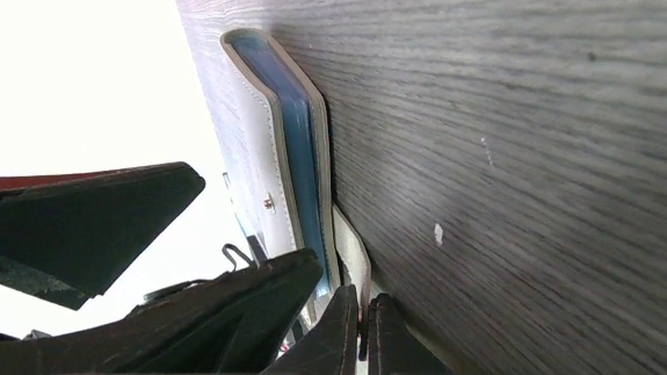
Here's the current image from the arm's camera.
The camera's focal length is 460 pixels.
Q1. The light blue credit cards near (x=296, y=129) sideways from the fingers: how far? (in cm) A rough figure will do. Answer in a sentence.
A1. The lateral offset of the light blue credit cards near (x=296, y=129) from the gripper fingertips is 2 centimetres left.

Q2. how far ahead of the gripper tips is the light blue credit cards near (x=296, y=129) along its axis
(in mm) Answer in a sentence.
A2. The approach-axis offset between the TCP and the light blue credit cards near (x=296, y=129) is 36 millimetres.

